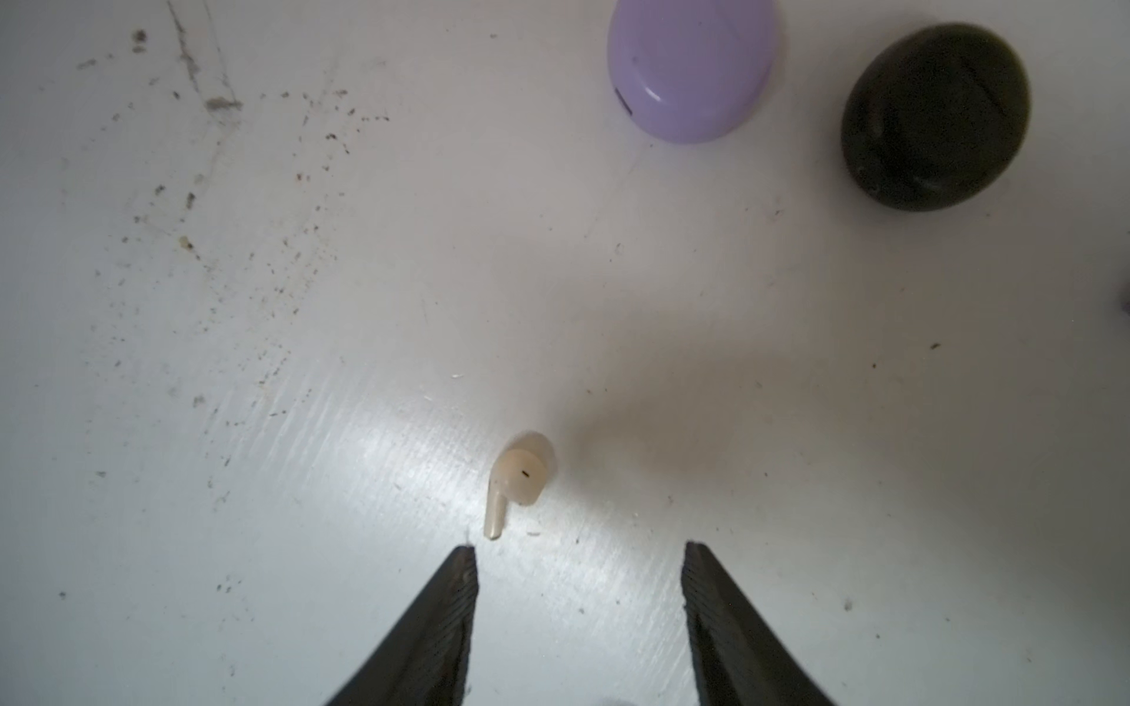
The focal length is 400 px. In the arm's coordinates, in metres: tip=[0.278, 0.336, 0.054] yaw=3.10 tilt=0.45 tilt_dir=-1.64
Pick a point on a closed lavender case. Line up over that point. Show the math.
Closed lavender case: pixel (690, 66)
Going straight down, the gripper lands at: (573, 494)
Offset right in the picture ≈ 0.032 m
Offset up in the picture ≈ 0.122 m
Picture right, in the arm's axes = (cos(yaw), sin(yaw)) = (cos(3.10), sin(3.10)) = (-0.999, 0.042)
Picture up, in the arm's axes = (-sin(yaw), cos(yaw)) = (-0.042, -0.999)
Move = offset right × picture right + offset up × picture up = 0.032 × (-0.999, 0.042) + 0.122 × (-0.042, -0.999) = (-0.037, -0.121) m
Goal = tip + move = (0.278, 0.336) + (-0.037, -0.121) = (0.241, 0.215) m
Length of the move = √((-0.037)² + (-0.121)²) = 0.127 m
Lined up before the move (within 0.02 m)? 0.127 ≥ 0.02, so no
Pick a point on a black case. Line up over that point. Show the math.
Black case: pixel (936, 116)
Going straight down, the gripper lands at: (573, 494)
Offset right in the picture ≈ 0.103 m
Offset up in the picture ≈ 0.111 m
Picture right, in the arm's axes = (cos(yaw), sin(yaw)) = (cos(3.10), sin(3.10)) = (-0.999, 0.042)
Picture up, in the arm's axes = (-sin(yaw), cos(yaw)) = (-0.042, -0.999)
Move = offset right × picture right + offset up × picture up = 0.103 × (-0.999, 0.042) + 0.111 × (-0.042, -0.999) = (-0.108, -0.107) m
Goal = tip + move = (0.278, 0.336) + (-0.108, -0.107) = (0.170, 0.229) m
Length of the move = √((-0.108)² + (-0.107)²) = 0.152 m
Lined up before the move (within 0.02 m)? 0.152 ≥ 0.02, so no
